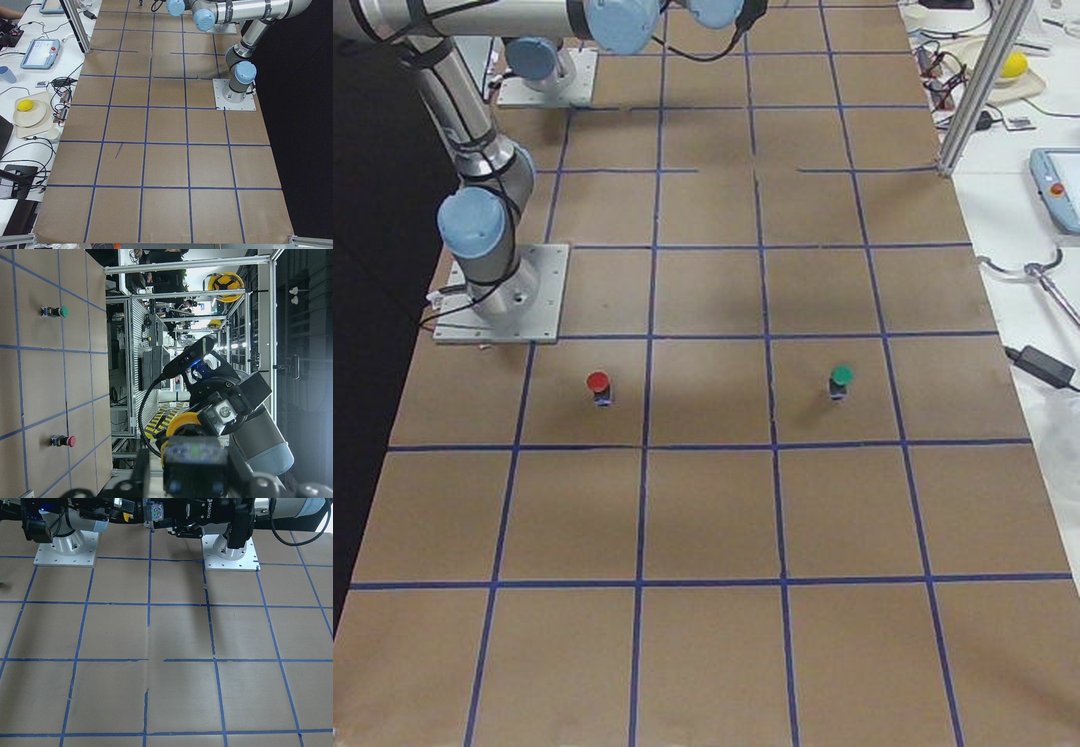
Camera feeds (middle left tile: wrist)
| the yellow button at pixel (181, 428) distance along gripper axis | 2.7 inches |
